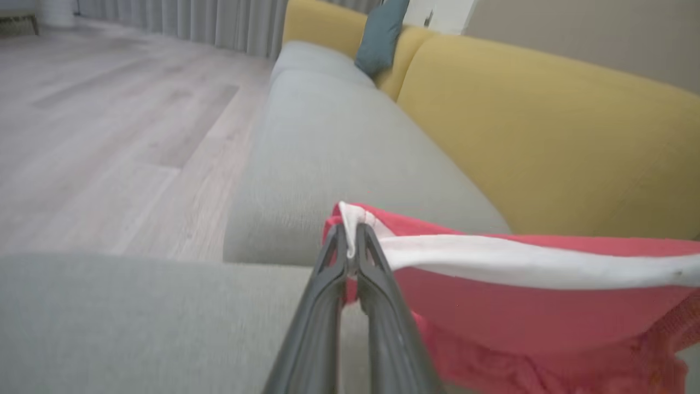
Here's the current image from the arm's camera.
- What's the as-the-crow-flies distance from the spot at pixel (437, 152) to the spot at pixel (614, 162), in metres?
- Approximately 0.409 m.
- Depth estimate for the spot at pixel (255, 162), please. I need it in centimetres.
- Approximately 51.4 cm.
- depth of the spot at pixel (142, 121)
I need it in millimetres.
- Approximately 1169 mm.
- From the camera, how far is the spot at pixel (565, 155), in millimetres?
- Approximately 518 mm.
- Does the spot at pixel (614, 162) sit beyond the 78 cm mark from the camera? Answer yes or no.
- No.
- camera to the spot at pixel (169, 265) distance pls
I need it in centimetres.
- Approximately 25.7 cm.
